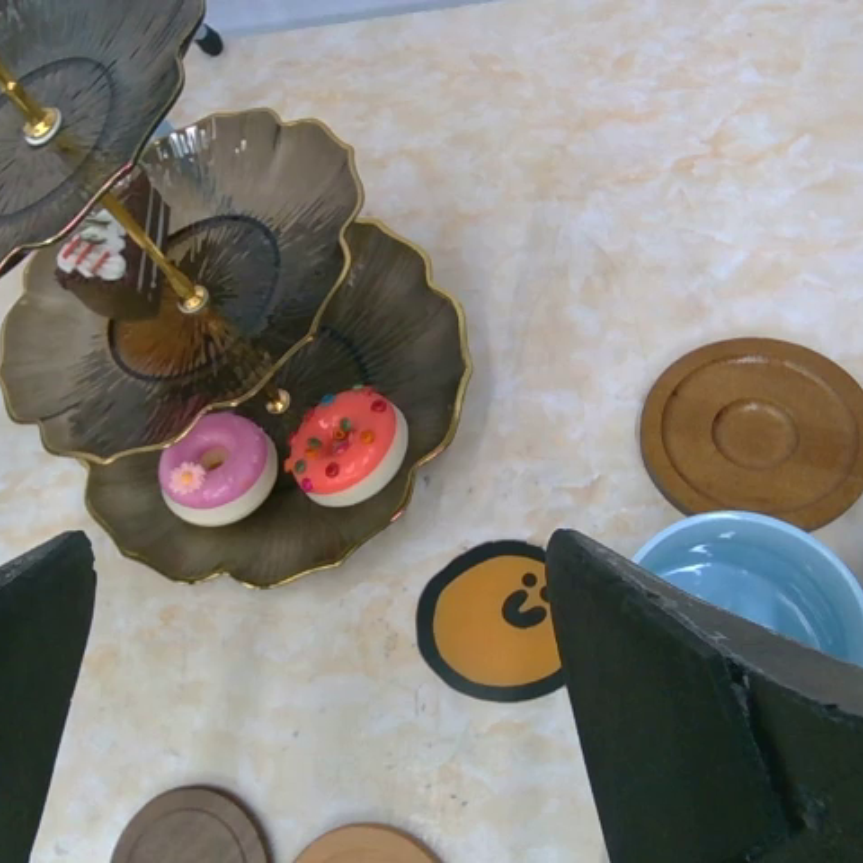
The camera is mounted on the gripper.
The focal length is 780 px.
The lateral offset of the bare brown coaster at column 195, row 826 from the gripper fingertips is 7.0 centimeters to the left.
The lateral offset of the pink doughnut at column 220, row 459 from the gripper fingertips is 6.3 centimeters to the left.
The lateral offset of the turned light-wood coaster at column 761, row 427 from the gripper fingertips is 22.1 centimeters to the right.
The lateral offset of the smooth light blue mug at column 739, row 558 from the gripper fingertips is 18.0 centimeters to the right.
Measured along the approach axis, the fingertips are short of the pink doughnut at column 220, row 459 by 19.3 centimeters.
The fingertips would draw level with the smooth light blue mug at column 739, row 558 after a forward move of 9.8 centimeters.
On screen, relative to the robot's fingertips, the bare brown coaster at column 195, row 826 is lower.
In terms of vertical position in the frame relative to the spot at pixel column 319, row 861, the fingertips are further up.
